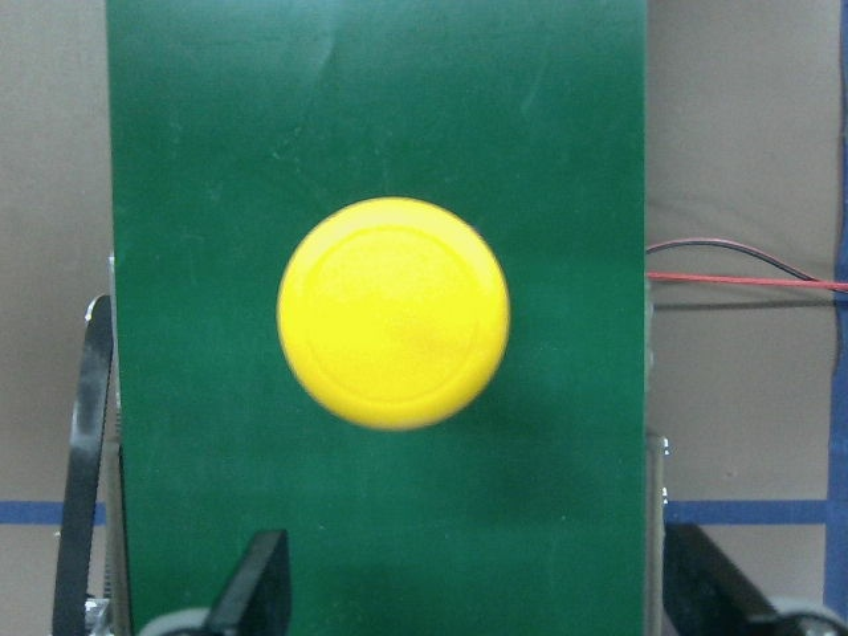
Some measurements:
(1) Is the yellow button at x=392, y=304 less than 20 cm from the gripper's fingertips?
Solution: Yes.
